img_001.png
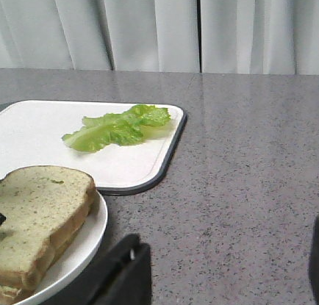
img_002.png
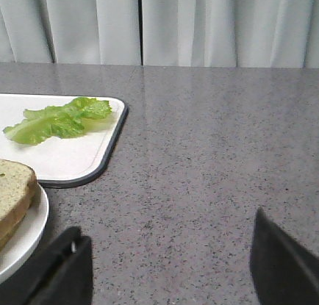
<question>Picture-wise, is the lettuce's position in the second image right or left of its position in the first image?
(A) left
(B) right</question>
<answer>A</answer>
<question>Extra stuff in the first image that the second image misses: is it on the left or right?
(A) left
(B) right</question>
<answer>A</answer>
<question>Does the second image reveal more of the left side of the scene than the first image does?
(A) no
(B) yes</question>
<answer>A</answer>
